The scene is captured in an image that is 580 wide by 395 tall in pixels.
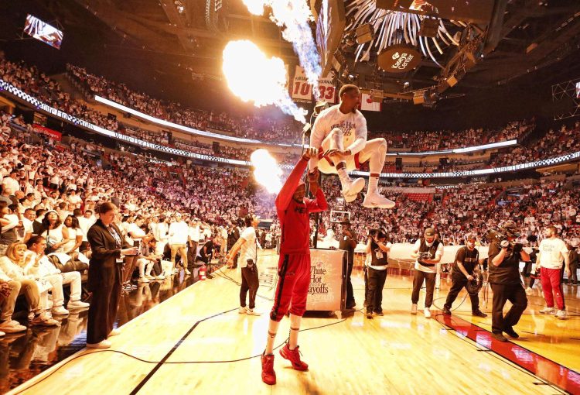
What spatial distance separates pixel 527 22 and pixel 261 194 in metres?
24.1

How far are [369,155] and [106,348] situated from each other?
159 inches

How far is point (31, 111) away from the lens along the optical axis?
1922 centimetres

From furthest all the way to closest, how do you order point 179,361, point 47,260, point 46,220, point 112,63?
point 112,63, point 46,220, point 47,260, point 179,361

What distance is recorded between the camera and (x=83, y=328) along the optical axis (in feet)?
16.0

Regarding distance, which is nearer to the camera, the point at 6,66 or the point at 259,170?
the point at 6,66

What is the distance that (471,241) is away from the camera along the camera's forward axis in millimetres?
7512

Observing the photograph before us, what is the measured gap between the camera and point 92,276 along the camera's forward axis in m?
4.14

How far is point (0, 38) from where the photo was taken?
17.8m

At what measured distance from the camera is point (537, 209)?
22.2 metres

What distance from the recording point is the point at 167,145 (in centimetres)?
2992

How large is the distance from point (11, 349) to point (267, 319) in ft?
12.3

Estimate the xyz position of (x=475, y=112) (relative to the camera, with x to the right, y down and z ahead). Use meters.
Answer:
(17.62, -8.06, 30.88)

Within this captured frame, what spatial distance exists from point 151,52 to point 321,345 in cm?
2736

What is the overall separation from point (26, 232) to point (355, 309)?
23.3 ft

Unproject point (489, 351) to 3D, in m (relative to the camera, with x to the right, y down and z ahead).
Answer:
(3.03, 2.32, 4.91)

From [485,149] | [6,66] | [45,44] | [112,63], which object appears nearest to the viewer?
[6,66]

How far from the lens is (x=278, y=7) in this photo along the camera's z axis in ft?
20.8

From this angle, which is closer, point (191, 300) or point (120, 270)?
point (120, 270)

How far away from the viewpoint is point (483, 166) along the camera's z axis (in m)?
30.1

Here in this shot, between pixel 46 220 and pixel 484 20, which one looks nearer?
pixel 484 20

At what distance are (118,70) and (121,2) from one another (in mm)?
12435

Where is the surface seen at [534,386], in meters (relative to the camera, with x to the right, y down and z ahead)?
(2.77, 2.13, 3.68)
